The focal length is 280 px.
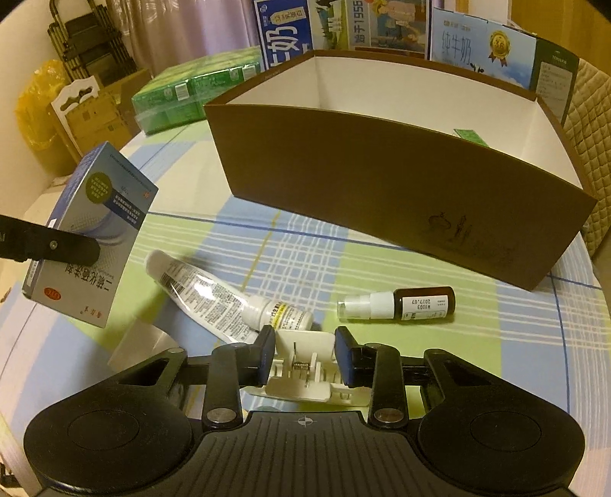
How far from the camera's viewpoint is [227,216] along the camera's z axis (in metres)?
0.308

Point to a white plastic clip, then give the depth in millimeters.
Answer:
(303, 365), 136 millimeters

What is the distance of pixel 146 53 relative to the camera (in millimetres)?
1225

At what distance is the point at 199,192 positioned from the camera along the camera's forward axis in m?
0.343

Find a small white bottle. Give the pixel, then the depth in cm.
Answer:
(278, 313), 19.5 cm

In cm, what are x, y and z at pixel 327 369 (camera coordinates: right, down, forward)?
(1.2, 5.3, 13.7)

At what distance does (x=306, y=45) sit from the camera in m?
0.368

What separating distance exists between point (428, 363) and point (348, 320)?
0.451ft

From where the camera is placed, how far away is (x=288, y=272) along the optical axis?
10.00 inches

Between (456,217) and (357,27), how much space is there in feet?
1.151

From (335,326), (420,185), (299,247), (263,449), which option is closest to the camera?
(263,449)

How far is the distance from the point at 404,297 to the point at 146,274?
251 mm

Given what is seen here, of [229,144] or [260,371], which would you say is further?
[229,144]

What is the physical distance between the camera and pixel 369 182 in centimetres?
21.9

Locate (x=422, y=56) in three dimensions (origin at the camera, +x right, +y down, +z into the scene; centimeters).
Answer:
(18.3, -32.1, 32.8)

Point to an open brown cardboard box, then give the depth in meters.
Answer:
[382,191], 0.220 meters

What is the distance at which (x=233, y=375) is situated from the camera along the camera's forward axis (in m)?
0.076

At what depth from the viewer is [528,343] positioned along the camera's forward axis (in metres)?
0.179

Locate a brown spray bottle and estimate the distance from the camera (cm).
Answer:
[401,304], 19.8 cm

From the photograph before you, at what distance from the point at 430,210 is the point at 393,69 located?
0.868 ft

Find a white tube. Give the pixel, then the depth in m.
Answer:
(202, 294), 0.233 m

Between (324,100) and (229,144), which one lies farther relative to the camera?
(324,100)
